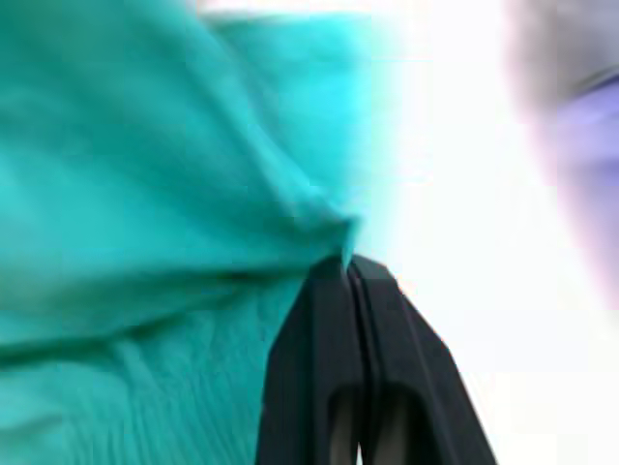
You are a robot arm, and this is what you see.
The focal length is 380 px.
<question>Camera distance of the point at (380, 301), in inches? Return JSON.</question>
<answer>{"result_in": 2.8}</answer>
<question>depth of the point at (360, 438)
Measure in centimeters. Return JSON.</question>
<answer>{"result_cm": 6.6}</answer>
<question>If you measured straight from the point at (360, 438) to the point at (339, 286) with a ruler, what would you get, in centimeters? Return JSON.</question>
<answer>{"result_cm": 2.7}</answer>
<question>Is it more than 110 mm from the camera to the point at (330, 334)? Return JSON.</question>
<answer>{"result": false}</answer>
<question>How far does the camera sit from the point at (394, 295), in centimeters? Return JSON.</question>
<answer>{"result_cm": 7.2}</answer>
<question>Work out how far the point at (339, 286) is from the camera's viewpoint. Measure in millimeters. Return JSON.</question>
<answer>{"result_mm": 68}</answer>
